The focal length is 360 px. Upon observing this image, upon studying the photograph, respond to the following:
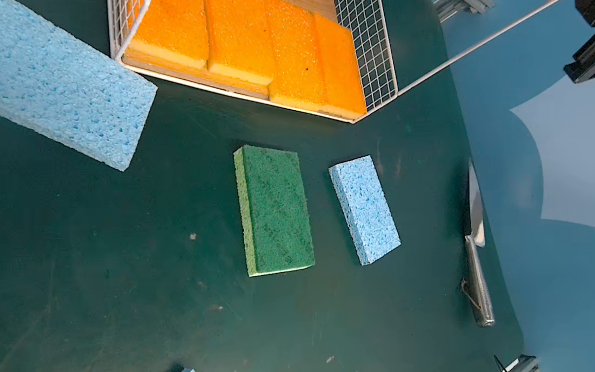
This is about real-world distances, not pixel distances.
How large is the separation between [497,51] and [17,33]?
77.6 cm

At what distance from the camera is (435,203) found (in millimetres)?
583

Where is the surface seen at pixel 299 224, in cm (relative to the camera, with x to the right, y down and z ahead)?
(0.3, 3.7, 36.3)

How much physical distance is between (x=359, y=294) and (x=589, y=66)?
0.298 meters

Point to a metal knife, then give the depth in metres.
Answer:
(477, 261), 0.586 metres

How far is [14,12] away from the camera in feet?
0.831

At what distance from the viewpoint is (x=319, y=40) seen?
0.432 m

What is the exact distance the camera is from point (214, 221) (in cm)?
32.8

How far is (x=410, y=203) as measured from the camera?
0.537 metres

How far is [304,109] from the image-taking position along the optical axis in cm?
43.4

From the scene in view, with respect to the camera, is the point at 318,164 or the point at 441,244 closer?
the point at 318,164

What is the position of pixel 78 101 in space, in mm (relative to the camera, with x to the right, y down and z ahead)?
(-156, -56, 265)

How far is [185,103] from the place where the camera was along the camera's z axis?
0.337m

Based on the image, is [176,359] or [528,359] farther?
[528,359]

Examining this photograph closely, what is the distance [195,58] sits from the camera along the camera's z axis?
317 mm

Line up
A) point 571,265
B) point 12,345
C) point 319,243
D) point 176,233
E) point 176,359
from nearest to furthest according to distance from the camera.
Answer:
point 12,345
point 176,359
point 176,233
point 319,243
point 571,265

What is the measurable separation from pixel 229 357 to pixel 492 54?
0.731 metres

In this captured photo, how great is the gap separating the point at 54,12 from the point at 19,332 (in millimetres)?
216
